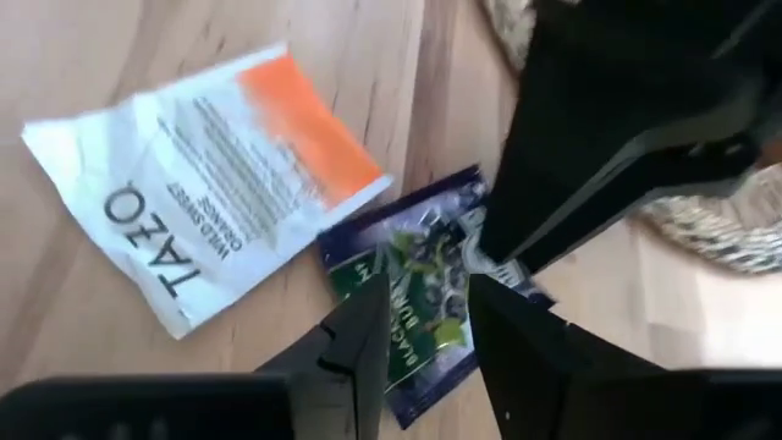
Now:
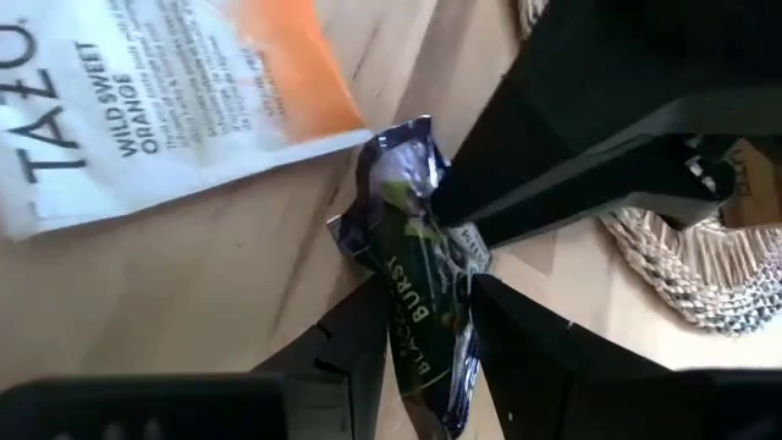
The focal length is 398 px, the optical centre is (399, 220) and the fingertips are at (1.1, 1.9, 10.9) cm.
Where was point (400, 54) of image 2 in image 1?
[398, 107]
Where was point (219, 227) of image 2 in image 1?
[288, 299]
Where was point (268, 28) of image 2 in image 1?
[289, 123]
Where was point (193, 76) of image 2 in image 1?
[248, 181]
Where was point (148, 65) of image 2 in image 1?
[215, 184]
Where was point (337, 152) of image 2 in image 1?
[366, 204]
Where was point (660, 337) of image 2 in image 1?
[706, 295]
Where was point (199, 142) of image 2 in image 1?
[268, 230]
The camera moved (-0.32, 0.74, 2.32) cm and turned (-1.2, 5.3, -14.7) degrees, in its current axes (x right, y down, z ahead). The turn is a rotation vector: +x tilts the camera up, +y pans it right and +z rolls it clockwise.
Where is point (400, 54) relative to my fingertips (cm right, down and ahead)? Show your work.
Same point in image 1: (398, 107)
Lens distortion: small
Corrected for the turn = (398, 107) rotated by (1.2, -5.3, 14.7) degrees = (391, 97)
Parallax in y = 97 - 54 = 43 px
Pixels from centre = 97 - 220 = -123 px
Depth = (focal length × move down - pixels from centre × move ahead) / parallax = (398 × 0.74 - (-123) × 2.32) / 43 = (294.52 - (-285.36)) / 43 = 579.88 / 43 = 13.5 cm
Right of the camera = (x - centre x) × depth / focal length = (400 - 399) × 13.5 / 398 = 0.0 cm
Down from the camera = (y - centre y) × depth / focal length = (54 - 220) × 13.5 / 398 = -5.6 cm
From the fingertips = (right, down, depth) - fingertips = (0.0, -5.6, 13.5) - (1.1, 1.9, 10.9) = (-1.1, -7.5, 2.6) cm
Between the fingers? no
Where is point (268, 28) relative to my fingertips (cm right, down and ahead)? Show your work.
Same point in image 1: (289, 123)
Lens distortion: small
Corrected for the turn = (289, 123) rotated by (1.2, -5.3, 14.7) degrees = (279, 81)
Parallax in y = 81 - 28 = 53 px
Pixels from centre = 81 - 220 = -139 px
Depth = (focal length × move down - pixels from centre × move ahead) / parallax = (398 × 0.74 - (-139) × 2.32) / 53 = (294.52 - (-322.48)) / 53 = 617 / 53 = 11.6 cm
Right of the camera = (x - centre x) × depth / focal length = (268 - 399) × 11.6 / 398 = -3.8 cm
Down from the camera = (y - centre y) × depth / focal length = (28 - 220) × 11.6 / 398 = -5.6 cm
From the fingertips = (right, down, depth) - fingertips = (-3.8, -5.6, 11.6) - (1.1, 1.9, 10.9) = (-4.9, -7.5, 0.7) cm
Between the fingers? no
